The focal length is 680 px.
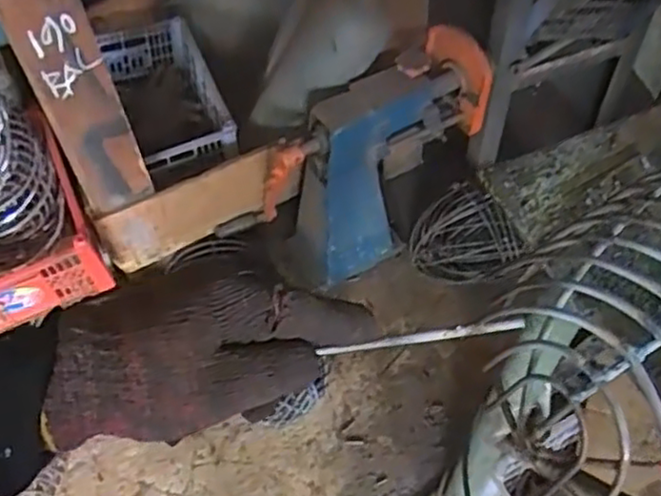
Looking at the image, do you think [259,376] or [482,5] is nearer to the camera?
[259,376]

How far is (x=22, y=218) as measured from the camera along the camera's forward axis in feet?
4.470

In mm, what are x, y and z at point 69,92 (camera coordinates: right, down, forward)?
(-438, -261, 1145)

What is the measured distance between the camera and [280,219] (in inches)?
60.82

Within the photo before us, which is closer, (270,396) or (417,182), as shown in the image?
(270,396)

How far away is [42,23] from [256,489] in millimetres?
883

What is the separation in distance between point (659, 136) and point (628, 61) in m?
1.064

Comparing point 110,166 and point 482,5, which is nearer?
point 110,166

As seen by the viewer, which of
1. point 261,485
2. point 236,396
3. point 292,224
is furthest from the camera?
point 292,224

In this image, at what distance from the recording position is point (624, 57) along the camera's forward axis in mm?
1492

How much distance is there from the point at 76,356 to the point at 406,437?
1118 mm

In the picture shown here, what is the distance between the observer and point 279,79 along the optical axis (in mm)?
1418

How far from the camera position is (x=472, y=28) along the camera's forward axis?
1663mm

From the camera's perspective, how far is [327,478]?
129.6cm

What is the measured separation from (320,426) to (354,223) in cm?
41.4

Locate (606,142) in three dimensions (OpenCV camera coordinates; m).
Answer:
(0.225, -0.086, 0.557)

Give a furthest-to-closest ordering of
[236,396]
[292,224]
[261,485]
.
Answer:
[292,224] > [261,485] > [236,396]

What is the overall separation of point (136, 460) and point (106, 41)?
0.967 m

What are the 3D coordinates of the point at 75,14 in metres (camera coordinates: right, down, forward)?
(-0.387, -0.354, 1.040)

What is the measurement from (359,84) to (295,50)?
0.176 metres

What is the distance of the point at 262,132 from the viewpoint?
1.505m

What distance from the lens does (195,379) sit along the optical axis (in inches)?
12.08

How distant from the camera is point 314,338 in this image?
35.2 cm
